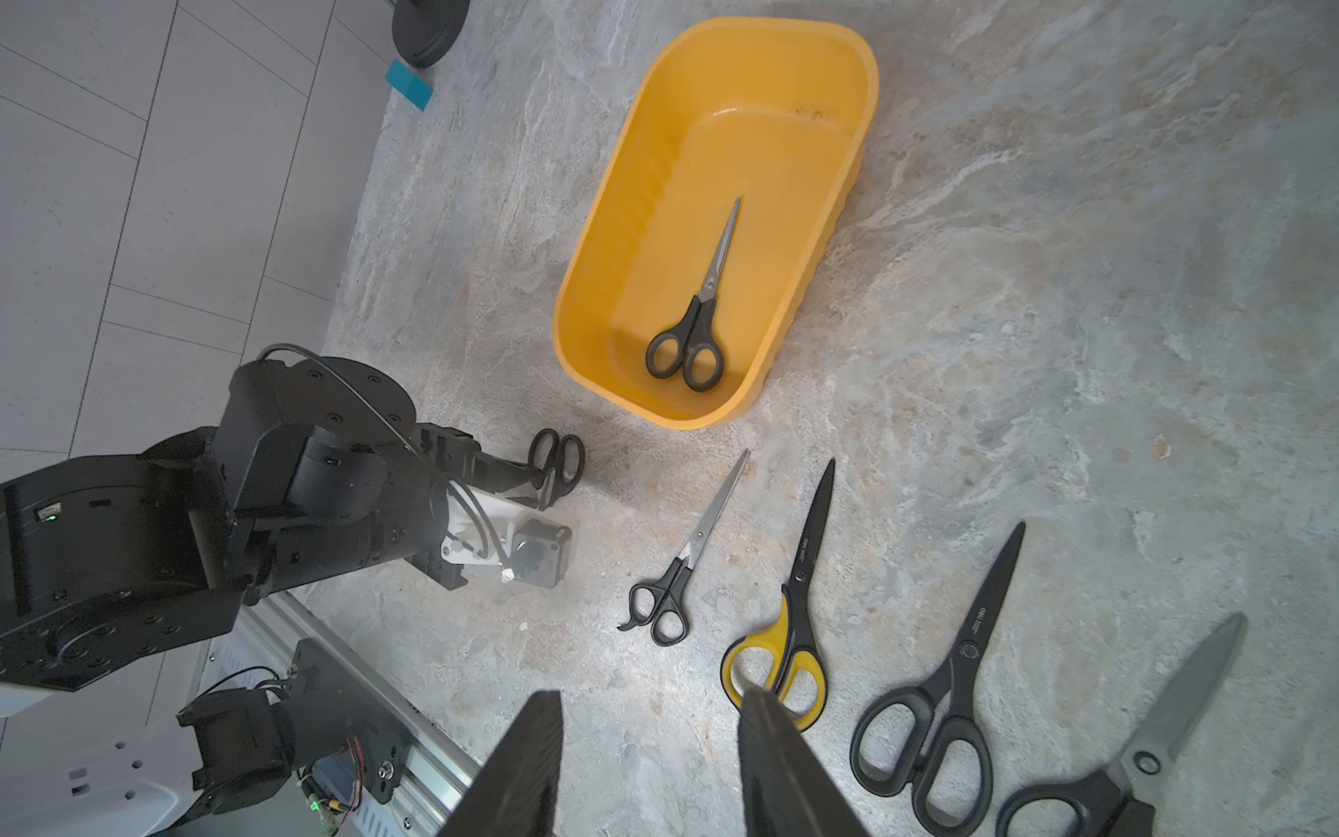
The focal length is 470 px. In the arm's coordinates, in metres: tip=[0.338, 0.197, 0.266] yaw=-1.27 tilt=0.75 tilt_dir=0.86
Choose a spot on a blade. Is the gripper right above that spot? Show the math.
Blade: at (699, 536)
Going straight down, the gripper lands at: (815, 577)
Error right in the picture ≈ -0.083 m
Error up in the picture ≈ 0.025 m
Picture right, in the arm's axes = (cos(yaw), sin(yaw)) = (cos(-1.27), sin(-1.27)) = (0.296, -0.955)
Picture up, in the arm's axes = (-sin(yaw), cos(yaw)) = (0.955, 0.296)
Move = error right * picture right + error up * picture up = -0.083 * (0.296, -0.955) + 0.025 * (0.955, 0.296) = (-0.001, 0.087) m
Target = tip + move = (0.338, 0.197) + (-0.001, 0.087) = (0.337, 0.284) m
Distance to move = sqrt((-0.001)^2 + 0.087^2) = 0.087 m
Lined up (within 0.02 m)? 0.087 >= 0.02, so no
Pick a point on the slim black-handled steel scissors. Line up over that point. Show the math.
Slim black-handled steel scissors: at (950, 681)
Going straight down, the gripper lands at: (815, 577)
Error right in the picture ≈ 0.075 m
Error up in the picture ≈ -0.051 m
Picture right, in the arm's axes = (cos(yaw), sin(yaw)) = (cos(-1.27), sin(-1.27)) = (0.296, -0.955)
Picture up, in the arm's axes = (-sin(yaw), cos(yaw)) = (0.955, 0.296)
Move = error right * picture right + error up * picture up = 0.075 * (0.296, -0.955) + (-0.051) * (0.955, 0.296) = (-0.027, -0.087) m
Target = tip + move = (0.338, 0.197) + (-0.027, -0.087) = (0.311, 0.110) m
Distance to move = sqrt((-0.027)^2 + (-0.087)^2) = 0.091 m
Lined up before moving (within 0.02 m)? 0.091 >= 0.02, so no
